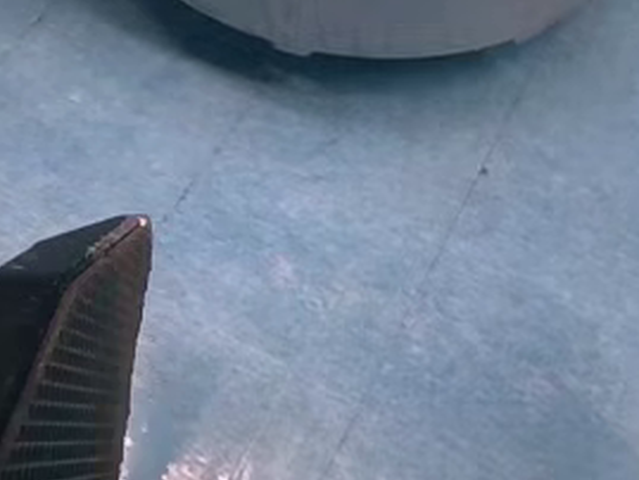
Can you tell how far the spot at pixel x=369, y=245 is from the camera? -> approximately 13.0cm
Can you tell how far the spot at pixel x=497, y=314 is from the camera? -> approximately 12.6cm
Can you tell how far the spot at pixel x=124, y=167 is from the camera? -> approximately 13.3cm
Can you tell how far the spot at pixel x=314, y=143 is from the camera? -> approximately 13.7cm
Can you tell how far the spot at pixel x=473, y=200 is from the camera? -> approximately 13.5cm
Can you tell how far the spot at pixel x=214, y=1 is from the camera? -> approximately 13.5cm
